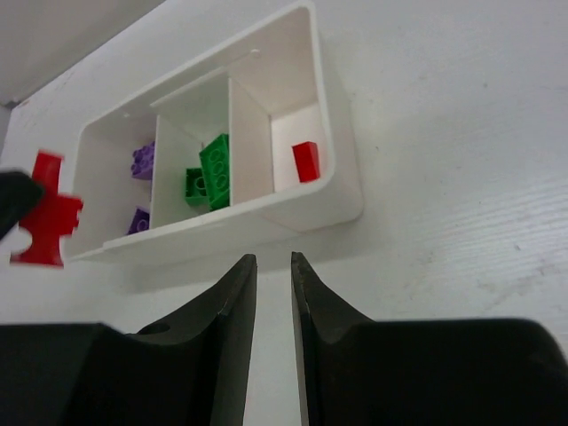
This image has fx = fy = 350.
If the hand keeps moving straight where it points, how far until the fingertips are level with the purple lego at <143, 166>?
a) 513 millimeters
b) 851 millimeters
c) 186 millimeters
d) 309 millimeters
c
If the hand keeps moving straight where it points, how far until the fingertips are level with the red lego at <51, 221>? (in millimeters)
11 millimeters
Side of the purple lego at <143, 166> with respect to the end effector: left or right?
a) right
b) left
b
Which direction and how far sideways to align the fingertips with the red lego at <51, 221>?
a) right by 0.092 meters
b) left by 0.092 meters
b
